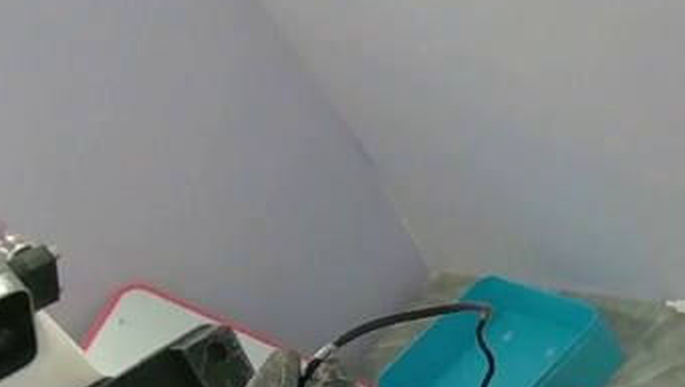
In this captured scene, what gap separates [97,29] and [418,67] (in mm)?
323

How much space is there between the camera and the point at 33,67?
85.2 centimetres

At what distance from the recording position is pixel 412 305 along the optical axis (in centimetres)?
113.6

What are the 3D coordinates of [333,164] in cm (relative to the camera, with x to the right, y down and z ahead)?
(-1.1, -3.3, 105.8)

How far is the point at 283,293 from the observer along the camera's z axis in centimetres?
102.0

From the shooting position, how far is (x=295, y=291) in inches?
40.55

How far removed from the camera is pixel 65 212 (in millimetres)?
874

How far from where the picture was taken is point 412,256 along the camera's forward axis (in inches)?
44.57

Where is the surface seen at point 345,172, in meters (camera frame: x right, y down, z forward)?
(0.003, -0.024, 1.069)

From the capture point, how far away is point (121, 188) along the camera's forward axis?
2.973 ft

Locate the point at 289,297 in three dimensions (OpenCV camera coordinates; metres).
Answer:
(-0.063, 0.123, 1.025)

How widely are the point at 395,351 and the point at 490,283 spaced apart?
0.165 metres

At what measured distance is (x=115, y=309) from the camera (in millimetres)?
870

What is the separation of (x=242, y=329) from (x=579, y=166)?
1.237 ft

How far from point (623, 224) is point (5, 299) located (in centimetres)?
66.6

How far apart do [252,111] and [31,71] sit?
0.246 meters

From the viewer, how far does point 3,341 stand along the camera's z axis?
0.922 feet
